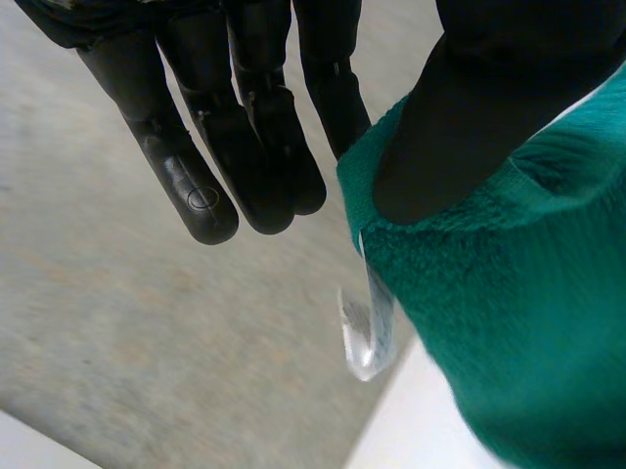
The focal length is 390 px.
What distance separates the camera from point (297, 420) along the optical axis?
66.0 centimetres

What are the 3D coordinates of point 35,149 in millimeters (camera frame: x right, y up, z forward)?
(-477, 151, 652)

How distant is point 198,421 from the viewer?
64.1 cm

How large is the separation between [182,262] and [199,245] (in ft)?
0.13

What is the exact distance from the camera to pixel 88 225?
2.135 ft

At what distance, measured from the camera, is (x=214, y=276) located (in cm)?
66.8

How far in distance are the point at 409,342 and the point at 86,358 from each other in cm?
55.2

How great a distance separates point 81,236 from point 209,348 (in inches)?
11.36

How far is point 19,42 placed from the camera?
2.184 feet

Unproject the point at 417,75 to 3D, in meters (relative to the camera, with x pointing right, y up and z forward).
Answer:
(0.202, 0.317, 0.747)

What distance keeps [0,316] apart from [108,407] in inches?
9.07

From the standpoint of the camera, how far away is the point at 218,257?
2.202ft

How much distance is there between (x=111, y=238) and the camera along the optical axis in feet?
2.14

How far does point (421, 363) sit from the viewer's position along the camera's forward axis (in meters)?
0.62
